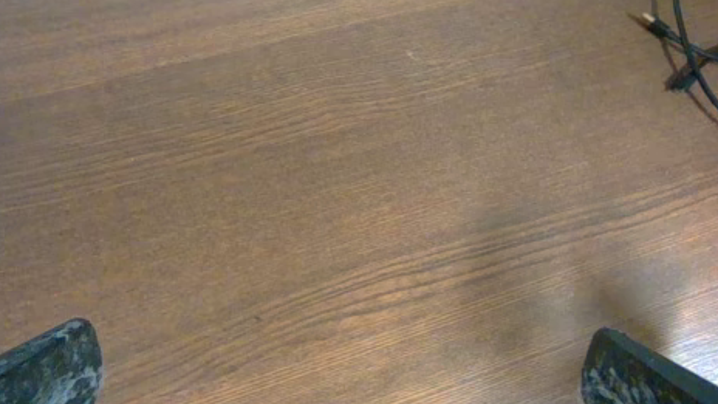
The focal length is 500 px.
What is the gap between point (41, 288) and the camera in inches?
15.12

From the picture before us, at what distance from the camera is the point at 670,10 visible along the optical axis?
55.1cm

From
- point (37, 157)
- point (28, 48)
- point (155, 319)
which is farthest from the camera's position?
point (28, 48)

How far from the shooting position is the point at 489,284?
425mm

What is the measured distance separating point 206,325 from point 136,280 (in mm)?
66

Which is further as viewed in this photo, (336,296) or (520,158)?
(520,158)

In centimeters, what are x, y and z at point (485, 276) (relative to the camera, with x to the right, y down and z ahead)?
(10.6, 6.2, 42.8)

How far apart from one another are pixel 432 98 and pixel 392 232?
0.461 ft

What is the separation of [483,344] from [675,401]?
35.0cm

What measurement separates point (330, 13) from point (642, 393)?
1.562 ft

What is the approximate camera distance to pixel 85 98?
438mm

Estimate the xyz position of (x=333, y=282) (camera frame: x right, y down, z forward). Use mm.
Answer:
(-21, 65, 411)

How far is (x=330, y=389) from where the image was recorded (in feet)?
1.264

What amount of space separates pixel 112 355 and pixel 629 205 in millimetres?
455

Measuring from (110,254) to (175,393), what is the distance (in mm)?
120

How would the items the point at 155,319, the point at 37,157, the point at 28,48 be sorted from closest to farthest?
the point at 155,319 → the point at 37,157 → the point at 28,48

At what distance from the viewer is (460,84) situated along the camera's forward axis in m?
0.487

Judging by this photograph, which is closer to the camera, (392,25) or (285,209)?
(285,209)

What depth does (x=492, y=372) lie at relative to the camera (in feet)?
1.323

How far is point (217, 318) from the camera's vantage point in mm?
392

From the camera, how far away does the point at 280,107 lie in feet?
1.500

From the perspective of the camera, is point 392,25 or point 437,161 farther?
point 392,25

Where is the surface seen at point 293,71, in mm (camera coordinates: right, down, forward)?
(-62, -124, 471)
